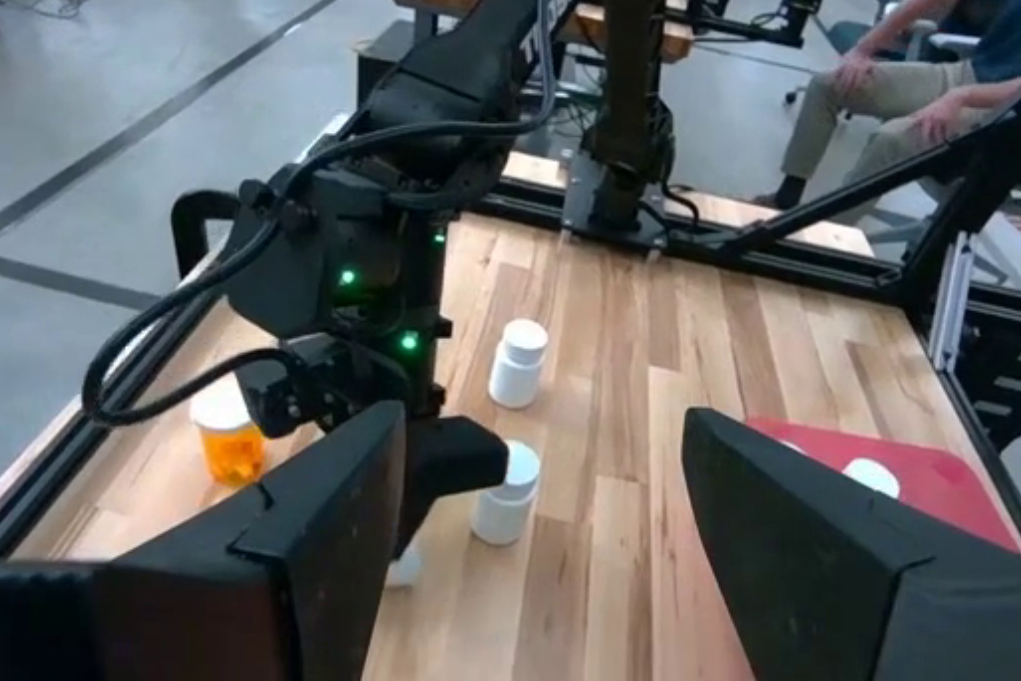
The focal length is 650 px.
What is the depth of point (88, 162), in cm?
226.6
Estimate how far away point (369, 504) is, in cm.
8.3
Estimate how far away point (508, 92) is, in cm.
34.2
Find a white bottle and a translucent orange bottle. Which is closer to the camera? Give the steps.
White bottle: pixel (524, 341), depth ≈ 51.5 cm
Translucent orange bottle: pixel (233, 439), depth ≈ 42.3 cm
Compare the depths: 42.3 < 51.5
Closer: translucent orange bottle
